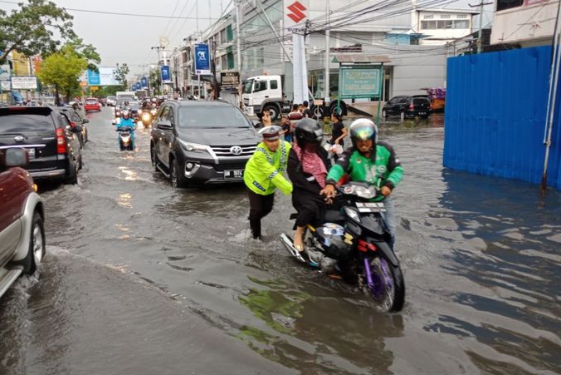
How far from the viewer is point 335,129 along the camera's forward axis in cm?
1199

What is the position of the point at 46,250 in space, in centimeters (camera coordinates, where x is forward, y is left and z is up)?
(595, 285, -77)

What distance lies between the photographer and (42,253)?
5.42 m

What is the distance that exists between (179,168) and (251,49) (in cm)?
4921

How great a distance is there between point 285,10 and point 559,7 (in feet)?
121

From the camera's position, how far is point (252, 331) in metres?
3.95

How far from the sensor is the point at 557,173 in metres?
8.73

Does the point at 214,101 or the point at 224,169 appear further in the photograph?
the point at 214,101

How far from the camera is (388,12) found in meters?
49.6

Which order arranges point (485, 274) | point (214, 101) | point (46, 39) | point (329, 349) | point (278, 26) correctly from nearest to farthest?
point (329, 349) < point (485, 274) < point (214, 101) < point (46, 39) < point (278, 26)

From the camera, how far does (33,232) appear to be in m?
4.96

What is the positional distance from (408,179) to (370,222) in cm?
668

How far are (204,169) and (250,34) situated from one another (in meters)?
49.1

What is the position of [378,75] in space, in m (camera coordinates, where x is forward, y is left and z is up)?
(25.11, -4.91, 5.65)

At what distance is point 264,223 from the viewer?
7423 millimetres

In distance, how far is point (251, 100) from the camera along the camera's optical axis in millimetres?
31784

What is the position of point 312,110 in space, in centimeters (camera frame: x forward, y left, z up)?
(2613, -168, 406)

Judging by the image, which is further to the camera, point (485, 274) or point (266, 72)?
point (266, 72)

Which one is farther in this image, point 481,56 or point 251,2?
point 251,2

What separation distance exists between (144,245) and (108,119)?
3995 cm

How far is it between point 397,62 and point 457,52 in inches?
201

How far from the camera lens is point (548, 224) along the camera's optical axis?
683 cm

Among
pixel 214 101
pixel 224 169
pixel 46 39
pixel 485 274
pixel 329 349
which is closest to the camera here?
pixel 329 349
